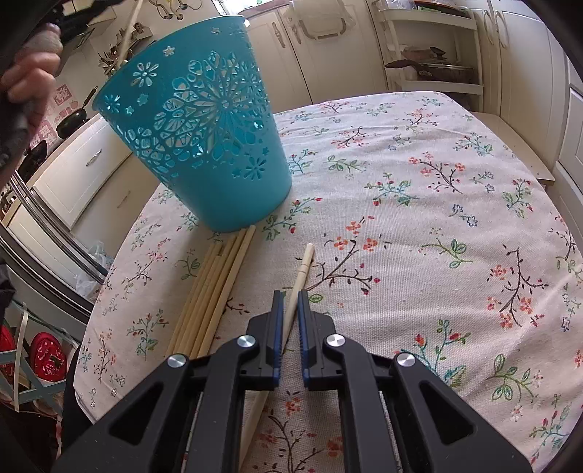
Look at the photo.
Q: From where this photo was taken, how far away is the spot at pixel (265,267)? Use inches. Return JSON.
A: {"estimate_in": 6}
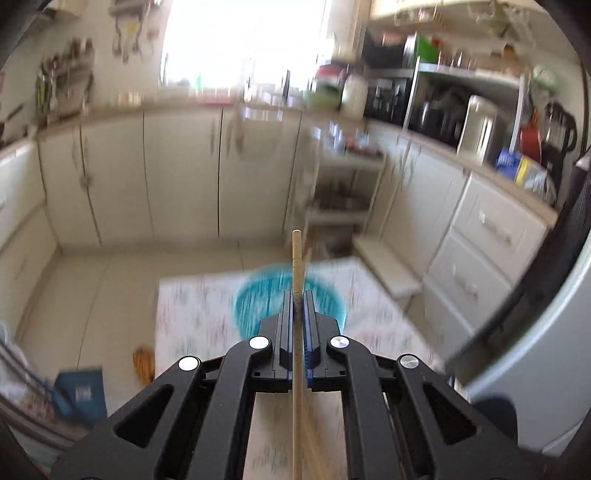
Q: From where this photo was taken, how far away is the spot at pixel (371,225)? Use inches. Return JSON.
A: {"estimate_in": 45}
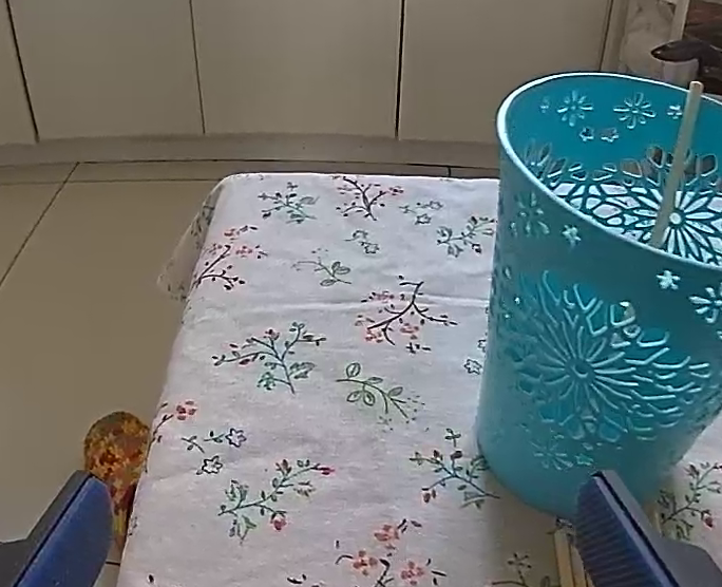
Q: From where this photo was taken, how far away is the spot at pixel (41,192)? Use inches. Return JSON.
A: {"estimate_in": 47}
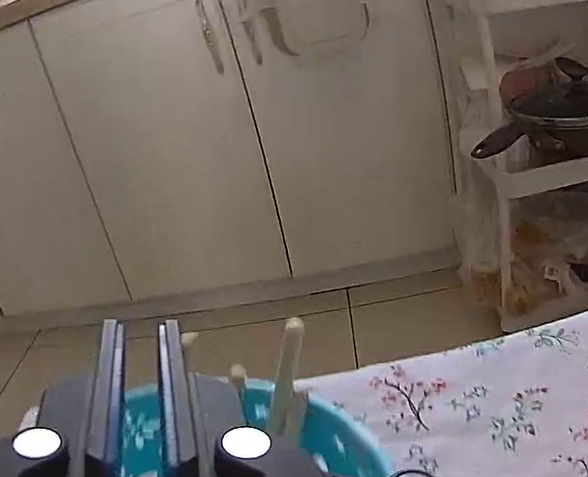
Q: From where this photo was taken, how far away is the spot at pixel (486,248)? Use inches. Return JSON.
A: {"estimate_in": 35}
